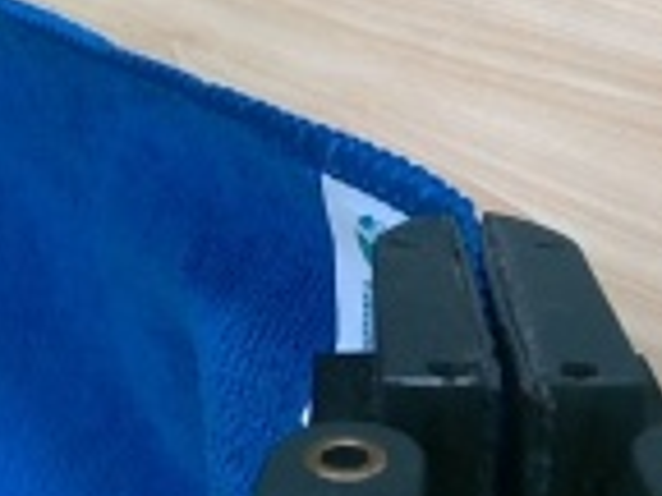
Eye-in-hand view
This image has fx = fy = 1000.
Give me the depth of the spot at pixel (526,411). Its depth is about 7.9 cm.
